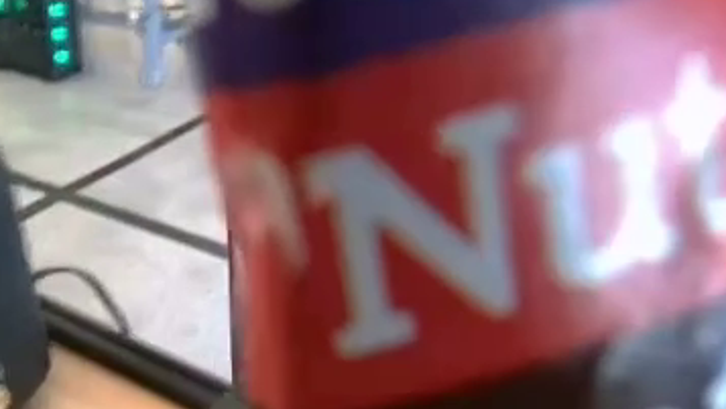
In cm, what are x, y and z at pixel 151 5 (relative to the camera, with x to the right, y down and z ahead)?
(-109.5, -103.4, 333.5)

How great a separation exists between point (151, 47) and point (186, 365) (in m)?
3.293

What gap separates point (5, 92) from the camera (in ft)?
10.324

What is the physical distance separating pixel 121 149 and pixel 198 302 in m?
1.158

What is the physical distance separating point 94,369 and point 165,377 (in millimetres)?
55

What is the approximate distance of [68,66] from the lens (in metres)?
3.428

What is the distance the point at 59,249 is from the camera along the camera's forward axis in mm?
1975

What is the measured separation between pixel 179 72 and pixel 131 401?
349.1 centimetres

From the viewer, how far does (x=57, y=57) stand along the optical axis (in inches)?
131.35

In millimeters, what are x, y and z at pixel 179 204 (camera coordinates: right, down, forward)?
(-660, -1, 2315)

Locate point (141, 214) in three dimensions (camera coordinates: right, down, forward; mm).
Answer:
(-775, 34, 2223)

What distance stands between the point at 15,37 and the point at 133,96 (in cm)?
79.0

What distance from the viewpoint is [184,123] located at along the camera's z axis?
3016 mm

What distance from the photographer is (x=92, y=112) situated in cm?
301.6

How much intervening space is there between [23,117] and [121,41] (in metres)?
1.042

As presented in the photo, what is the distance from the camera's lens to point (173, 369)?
0.405m

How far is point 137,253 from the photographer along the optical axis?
6.602 ft

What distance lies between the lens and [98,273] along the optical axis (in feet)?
6.190
